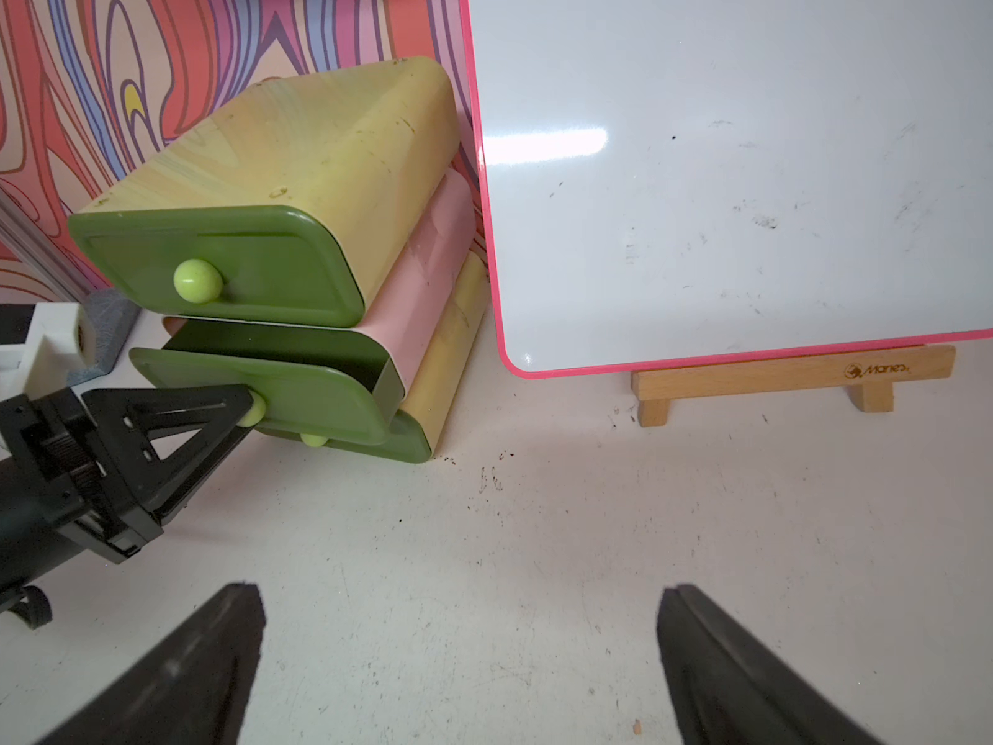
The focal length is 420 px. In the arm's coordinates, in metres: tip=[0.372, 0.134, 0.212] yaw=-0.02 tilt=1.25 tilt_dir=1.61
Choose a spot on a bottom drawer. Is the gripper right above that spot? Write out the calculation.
Bottom drawer: at (400, 446)
Spot straight below the gripper: (528, 734)
Error right in the image ≈ -0.086 m
Error up in the image ≈ 0.170 m
Image right, in the arm's axes = (cos(yaw), sin(yaw)) = (cos(-0.02), sin(-0.02)) = (1.000, -0.020)
Image up, in the arm's axes = (-sin(yaw), cos(yaw)) = (0.020, 1.000)
Move = error right × image right + error up × image up = -0.086 × (1.000, -0.020) + 0.170 × (0.020, 1.000) = (-0.083, 0.172) m
Goal = tip + move = (0.372, 0.134) + (-0.083, 0.172) = (0.289, 0.306) m
Length of the move = √((-0.083)² + 0.172²) = 0.191 m
Lined up (within 0.02 m)? 0.191 ≥ 0.02, so no
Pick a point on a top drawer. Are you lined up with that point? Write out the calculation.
Top drawer: at (277, 270)
Spot straight below the gripper: (528, 734)
Error right in the image ≈ -0.110 m
Error up in the image ≈ 0.170 m
Image right, in the arm's axes = (cos(yaw), sin(yaw)) = (cos(-0.02), sin(-0.02)) = (1.000, -0.020)
Image up, in the arm's axes = (-sin(yaw), cos(yaw)) = (0.020, 1.000)
Move = error right × image right + error up × image up = -0.110 × (1.000, -0.020) + 0.170 × (0.020, 1.000) = (-0.107, 0.172) m
Goal = tip + move = (0.372, 0.134) + (-0.107, 0.172) = (0.265, 0.306) m
Length of the move = √((-0.107)² + 0.172²) = 0.203 m
Lined up (within 0.02 m)? 0.203 ≥ 0.02, so no
